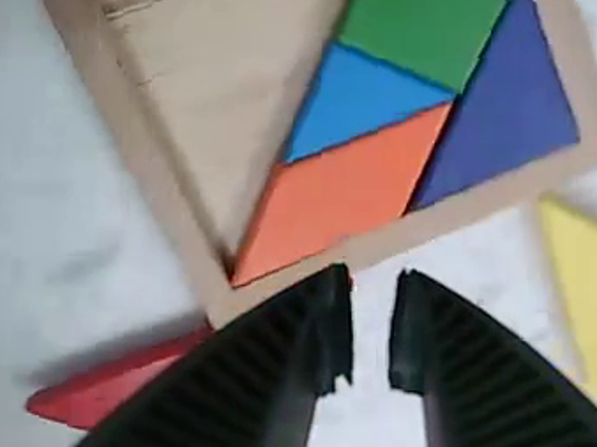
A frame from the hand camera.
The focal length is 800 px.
Q: From the camera, how far is the surface at column 59, row 244? In centimetres, please.
A: 21.9 centimetres or so.
Q: Depth to the tray near column 193, row 57, please. In centimetres, please.
A: About 20.0 centimetres.
Q: i need the depth for the surface at column 576, row 278
In centimetres, please.
A: I'd estimate 22.8 centimetres.
Q: The surface at column 477, row 184 is how far from the camera? In centimetres, please.
A: Looks like 21.2 centimetres.
